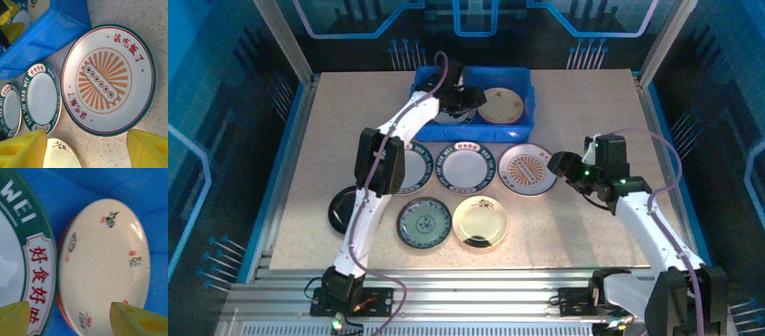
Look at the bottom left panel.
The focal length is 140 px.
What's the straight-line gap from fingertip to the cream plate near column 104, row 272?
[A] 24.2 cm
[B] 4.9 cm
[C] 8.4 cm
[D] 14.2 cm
C

